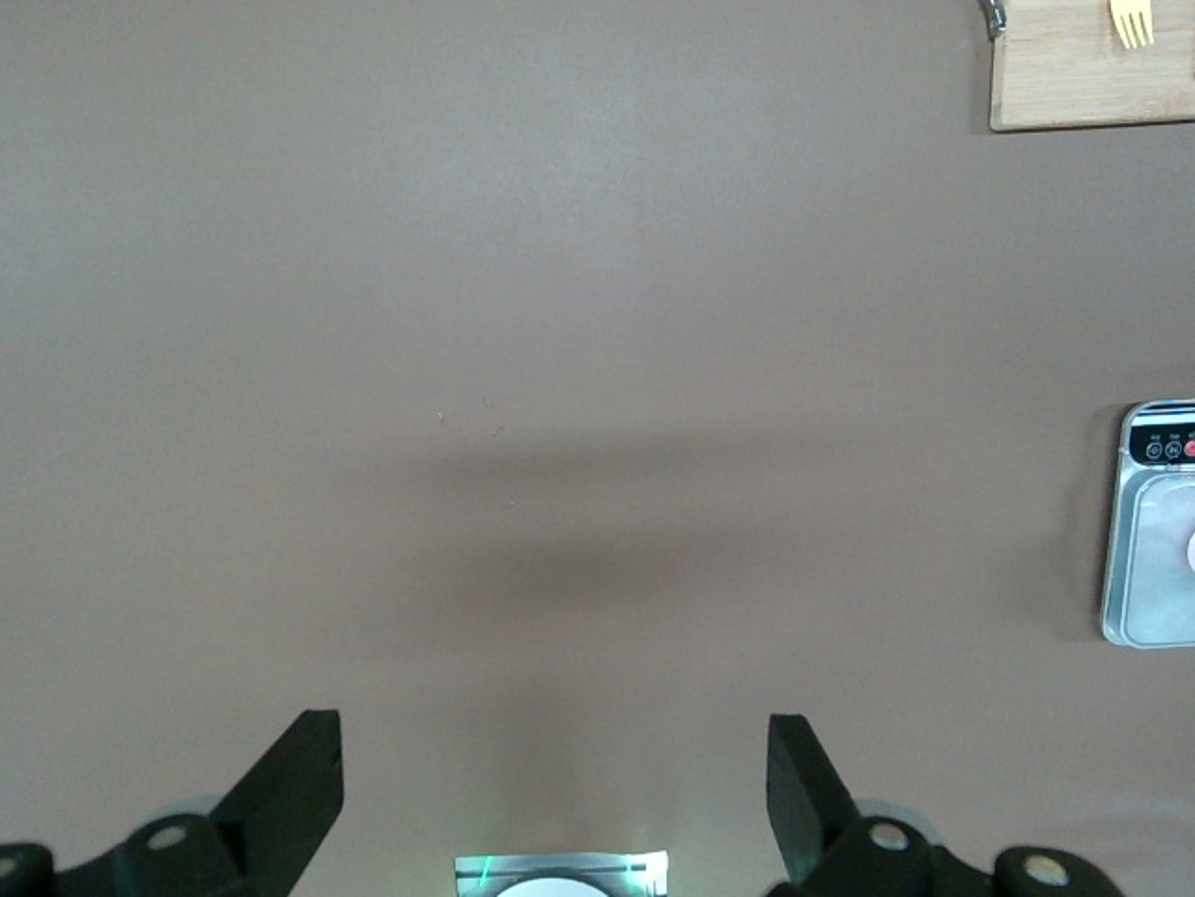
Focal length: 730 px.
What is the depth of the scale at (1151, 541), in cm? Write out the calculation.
Real size ≈ 19.5 cm
Edge pixels: (1148, 404), (1148, 647)
Apparent size = 647 − 404 = 243 px
Depth = focal length × real size ÷ apparent size = 730 × 19.5 ÷ 243 = 58.6 cm
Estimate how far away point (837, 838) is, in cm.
11.1
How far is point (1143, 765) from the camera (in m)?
0.63
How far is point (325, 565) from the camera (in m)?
0.59
